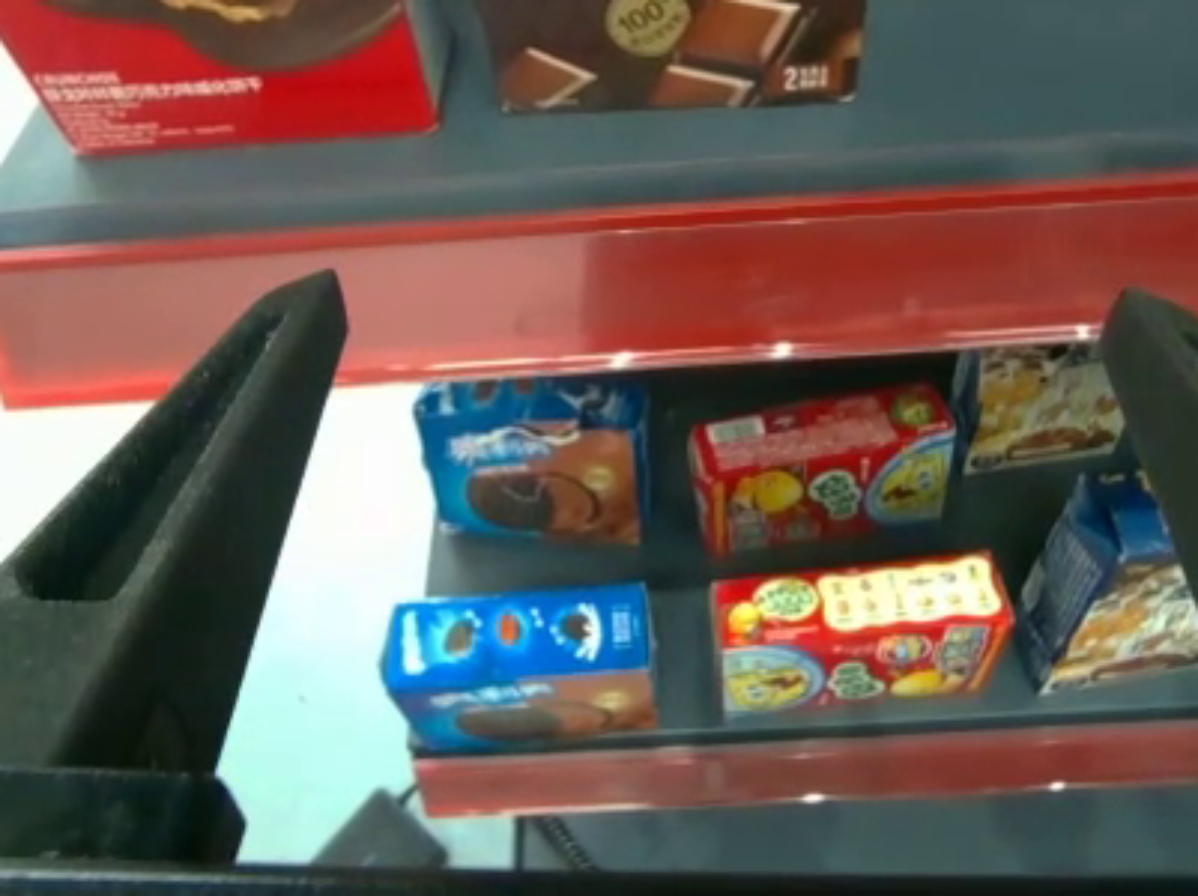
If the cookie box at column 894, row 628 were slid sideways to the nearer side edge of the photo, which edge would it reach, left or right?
right
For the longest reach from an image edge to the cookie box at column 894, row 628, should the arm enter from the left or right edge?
left
